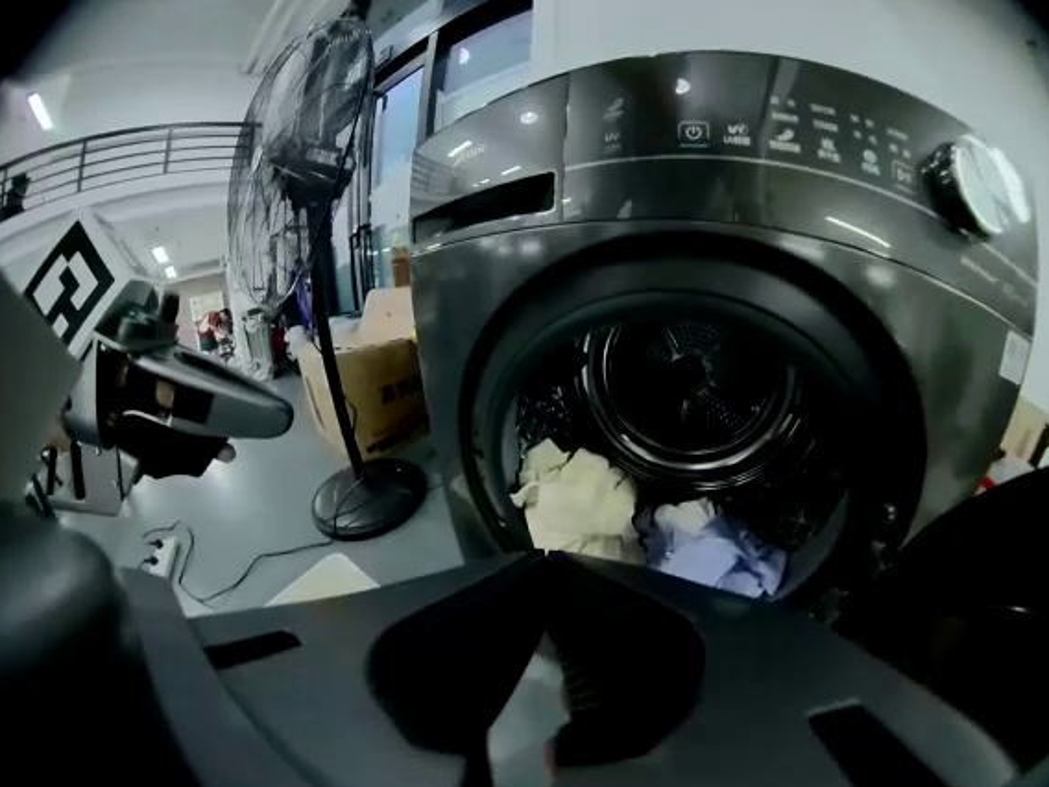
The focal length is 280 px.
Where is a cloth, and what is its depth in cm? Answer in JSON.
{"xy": [577, 503], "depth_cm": 31.2}
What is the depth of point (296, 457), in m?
1.053
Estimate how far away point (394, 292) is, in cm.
121.6
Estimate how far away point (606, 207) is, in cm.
15.0
